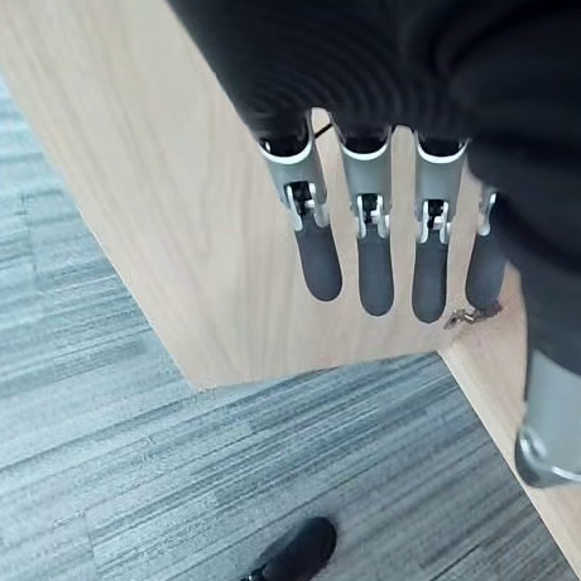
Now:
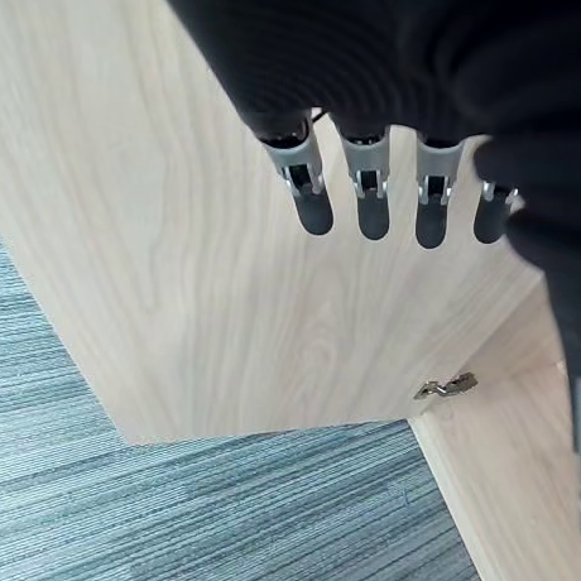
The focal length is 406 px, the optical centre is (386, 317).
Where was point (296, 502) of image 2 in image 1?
[347, 429]
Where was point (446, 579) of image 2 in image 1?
[488, 484]
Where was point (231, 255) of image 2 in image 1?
[272, 194]
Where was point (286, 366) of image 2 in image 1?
[326, 303]
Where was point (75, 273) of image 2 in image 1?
[139, 225]
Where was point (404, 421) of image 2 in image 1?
[435, 353]
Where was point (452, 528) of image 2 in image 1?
[489, 441]
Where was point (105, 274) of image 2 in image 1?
[165, 224]
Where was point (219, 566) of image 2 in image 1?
[289, 486]
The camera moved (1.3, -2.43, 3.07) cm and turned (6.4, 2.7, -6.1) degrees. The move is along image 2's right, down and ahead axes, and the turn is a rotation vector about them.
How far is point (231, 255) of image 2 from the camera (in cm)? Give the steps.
Same point in image 1: (272, 194)
Lens distortion: small
With the camera's turn undone = (272, 194) rotated by (-6.4, -2.7, 6.1) degrees = (266, 229)
Shift in x = 266 − 231 = 35 px
Pixels from centre = 266 − 386 = -120 px
Depth = (focal length × move right − pixels from centre × move ahead) / shift = (406 × 1.3 − (-120) × 3.07) / 35 = (527.8 − (-368.4)) / 35 = 896.2 / 35 = 25.6 cm
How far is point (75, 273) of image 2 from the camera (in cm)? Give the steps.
Same point in image 1: (139, 225)
Lens distortion: small
With the camera's turn undone = (139, 225) rotated by (-6.4, -2.7, 6.1) degrees = (127, 243)
Shift in x = 127 − 75 = 52 px
Pixels from centre = 127 − 386 = -259 px
Depth = (focal length × move right − pixels from centre × move ahead) / shift = (406 × 1.3 − (-259) × 3.07) / 52 = (527.8 − (-795.13)) / 52 = 1322.93 / 52 = 25.4 cm
